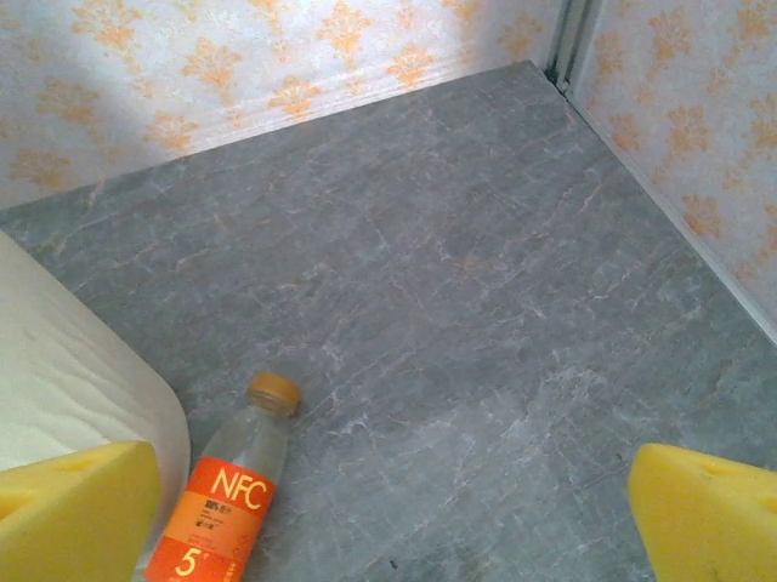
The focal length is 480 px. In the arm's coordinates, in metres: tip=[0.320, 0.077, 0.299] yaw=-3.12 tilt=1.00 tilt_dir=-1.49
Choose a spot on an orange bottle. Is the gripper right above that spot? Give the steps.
Orange bottle: pixel (225, 497)
Where the gripper would land: (433, 543)
Gap right in the image ≈ -0.132 m
Gap up in the image ≈ 0.025 m
Image right, in the arm's axes = (cos(yaw), sin(yaw)) = (cos(-3.12), sin(-3.12)) = (-1.000, -0.022)
Image up, in the arm's axes = (-sin(yaw), cos(yaw)) = (0.022, -1.000)
Move = gap right × image right + gap up × image up = -0.132 × (-1.000, -0.022) + 0.025 × (0.022, -1.000) = (0.133, -0.022) m
Target = tip + move = (0.320, 0.077) + (0.133, -0.022) = (0.453, 0.055) m
Distance to move = √(0.133² + (-0.022)²) = 0.135 m
Lined up (within 0.02 m)? 0.135 ≥ 0.02, so no
